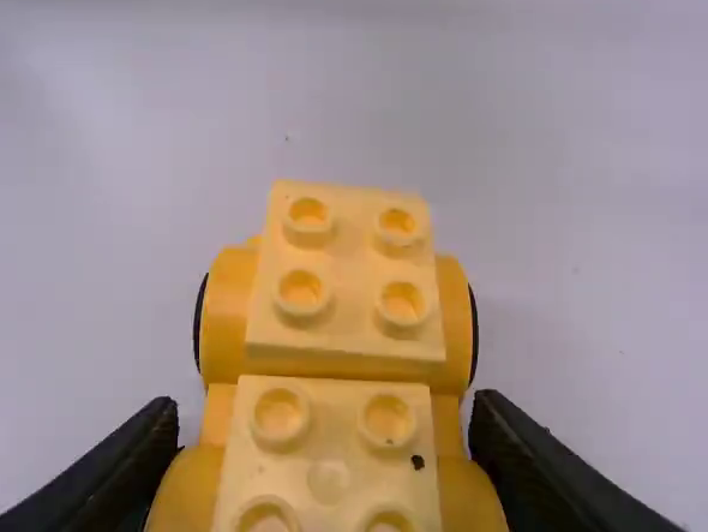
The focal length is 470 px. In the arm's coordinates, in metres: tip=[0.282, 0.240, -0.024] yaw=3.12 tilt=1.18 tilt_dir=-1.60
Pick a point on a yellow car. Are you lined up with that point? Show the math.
Yellow car: at (330, 412)
Where the gripper would land if lowered vertically: (328, 421)
Offset right in the picture ≈ 0.000 m
Offset up in the picture ≈ -0.007 m
Picture right, in the arm's axes = (cos(yaw), sin(yaw)) = (cos(3.12), sin(3.12)) = (-1.000, 0.022)
Picture up, in the arm's axes = (-sin(yaw), cos(yaw)) = (-0.022, -1.000)
Move = offset right × picture right + offset up × picture up = 0.000 × (-1.000, 0.022) + (-0.007) × (-0.022, -1.000) = (0.000, 0.007) m
New position = tip + move = (0.282, 0.240) + (0.000, 0.007) = (0.282, 0.247) m
Distance to move = √(0.000² + 0.007²) = 0.007 m
Lined up (within 0.02 m)? 0.007 < 0.02, so yes
